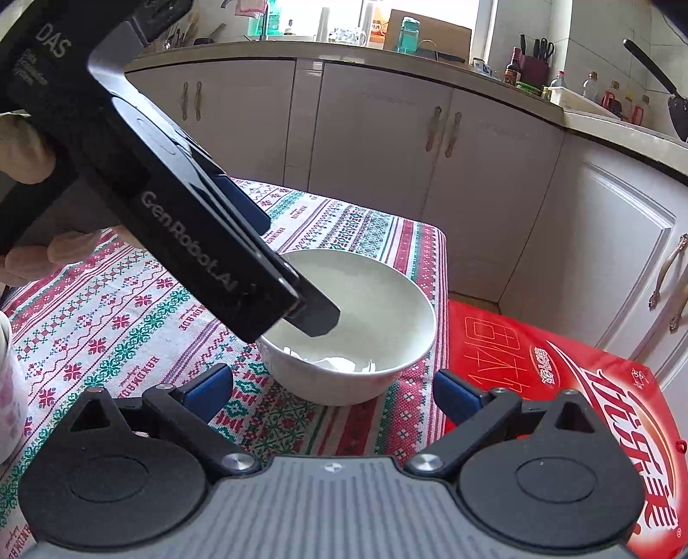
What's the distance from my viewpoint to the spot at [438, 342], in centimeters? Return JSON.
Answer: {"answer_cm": 24.1}
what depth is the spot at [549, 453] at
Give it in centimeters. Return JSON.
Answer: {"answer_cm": 4.8}
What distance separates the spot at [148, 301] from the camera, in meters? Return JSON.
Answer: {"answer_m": 0.229}
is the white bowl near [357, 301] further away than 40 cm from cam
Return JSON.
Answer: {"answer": false}
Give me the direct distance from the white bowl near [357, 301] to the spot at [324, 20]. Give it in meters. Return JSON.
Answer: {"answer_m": 1.384}
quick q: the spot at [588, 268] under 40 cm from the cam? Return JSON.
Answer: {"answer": false}
